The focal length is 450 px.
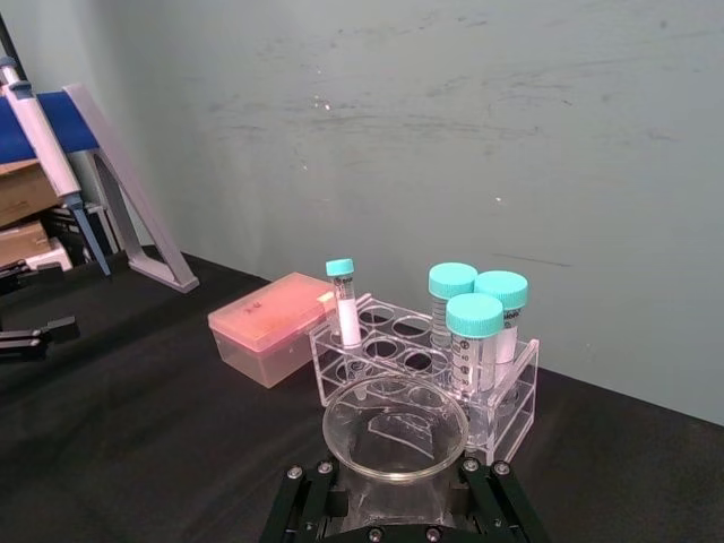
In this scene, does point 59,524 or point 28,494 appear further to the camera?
point 28,494

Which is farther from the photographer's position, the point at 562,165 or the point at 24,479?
the point at 562,165

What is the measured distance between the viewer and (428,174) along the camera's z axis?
71.5 cm

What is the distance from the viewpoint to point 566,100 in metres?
0.546

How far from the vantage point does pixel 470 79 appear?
24.03 inches

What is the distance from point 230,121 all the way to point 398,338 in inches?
31.77

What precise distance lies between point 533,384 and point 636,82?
0.389 metres

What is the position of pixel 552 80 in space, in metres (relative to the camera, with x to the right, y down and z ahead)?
(0.237, -0.237, 0.548)

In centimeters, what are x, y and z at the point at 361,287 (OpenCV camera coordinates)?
(0.0, 3.2, 92.4)

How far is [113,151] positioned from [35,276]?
223 mm

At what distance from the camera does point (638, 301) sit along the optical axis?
0.588 metres

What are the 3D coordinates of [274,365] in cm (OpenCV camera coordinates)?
(-7.9, 8.5, 40.2)

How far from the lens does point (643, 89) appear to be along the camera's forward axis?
0.495 m

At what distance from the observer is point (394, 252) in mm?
830

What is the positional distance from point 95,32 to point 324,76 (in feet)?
2.735

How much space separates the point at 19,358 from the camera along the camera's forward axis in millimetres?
333

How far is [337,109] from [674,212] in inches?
20.85

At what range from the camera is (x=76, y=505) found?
1.047 feet

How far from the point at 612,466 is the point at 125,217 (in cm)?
68.0

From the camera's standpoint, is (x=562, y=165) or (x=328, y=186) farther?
(x=328, y=186)

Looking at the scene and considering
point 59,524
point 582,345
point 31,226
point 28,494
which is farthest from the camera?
point 31,226

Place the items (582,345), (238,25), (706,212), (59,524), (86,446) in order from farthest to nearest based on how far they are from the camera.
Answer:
(238,25) → (582,345) → (706,212) → (86,446) → (59,524)

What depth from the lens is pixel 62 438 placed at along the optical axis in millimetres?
382
